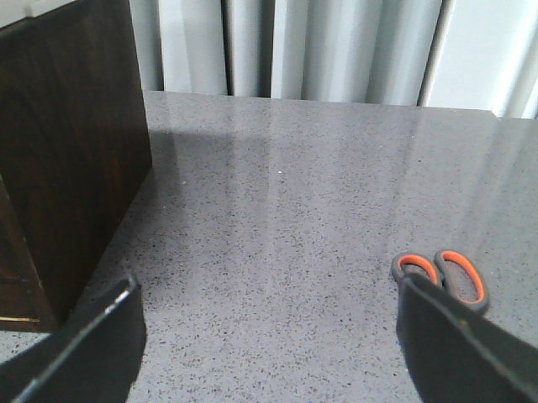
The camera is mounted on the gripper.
Q1. how far is the scissors off the gripper centerline, left or right, in m?
A1. right by 0.151 metres

Q2. how far do I still have to push forward to be even with the scissors
Give it in m.
A2. approximately 0.222 metres

